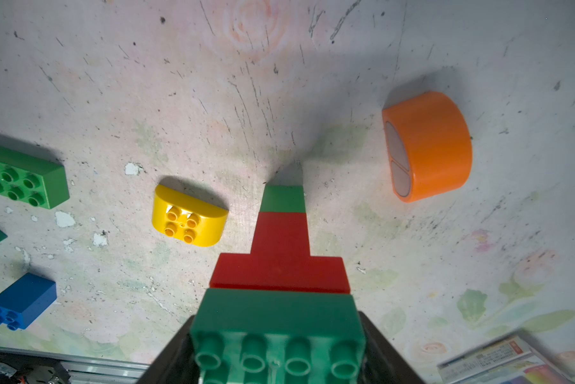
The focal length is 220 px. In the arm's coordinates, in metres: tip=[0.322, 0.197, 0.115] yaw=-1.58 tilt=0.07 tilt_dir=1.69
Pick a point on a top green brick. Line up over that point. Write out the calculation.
Top green brick: at (28, 176)
Going straight down, the gripper lands at: (272, 322)
Gap right in the image: about -0.199 m
Gap up in the image: about 0.025 m
Image right, in the arm's axes = (cos(yaw), sin(yaw)) = (cos(-1.58), sin(-1.58)) = (-0.009, -1.000)
Image up, in the arm's axes = (-sin(yaw), cos(yaw)) = (1.000, -0.009)
Move = gap right * image right + gap up * image up = -0.199 * (-0.009, -1.000) + 0.025 * (1.000, -0.009) = (0.027, 0.199) m
New position = tip + move = (0.322, 0.197) + (0.027, 0.199) = (0.349, 0.396) m
Length of the move = sqrt(0.027^2 + 0.199^2) = 0.201 m
Lined up already (within 0.02 m)? 0.201 >= 0.02, so no
